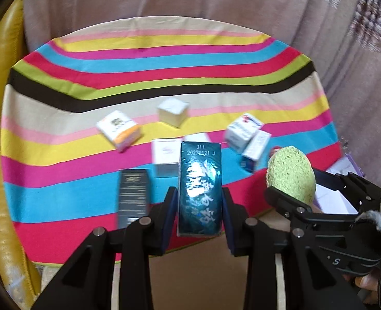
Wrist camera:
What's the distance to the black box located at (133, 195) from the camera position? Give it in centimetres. Around 17.1 cm.
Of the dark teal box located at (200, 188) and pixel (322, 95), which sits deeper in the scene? Pixel (322, 95).
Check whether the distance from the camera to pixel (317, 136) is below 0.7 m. Yes.
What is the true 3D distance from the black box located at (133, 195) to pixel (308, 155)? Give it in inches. Around 14.4 in.
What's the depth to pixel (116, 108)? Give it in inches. Around 12.1 in.
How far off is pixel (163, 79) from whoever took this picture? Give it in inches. Around 15.4 in.
